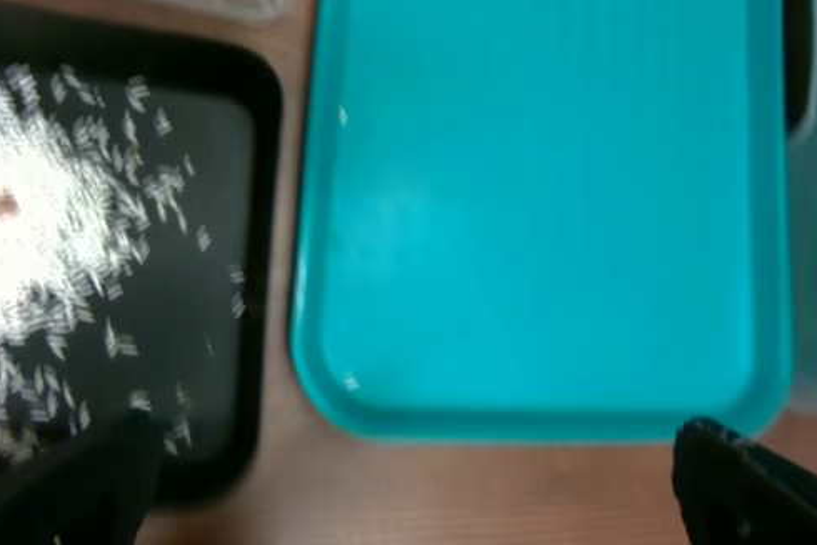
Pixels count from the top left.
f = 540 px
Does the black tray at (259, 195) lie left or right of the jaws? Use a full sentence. With the gripper as reference, the black tray at (259, 195) sits to the left.
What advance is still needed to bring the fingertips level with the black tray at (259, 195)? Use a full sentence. In the gripper's forward direction, the gap from the tips to the black tray at (259, 195) measures 17.1 cm.
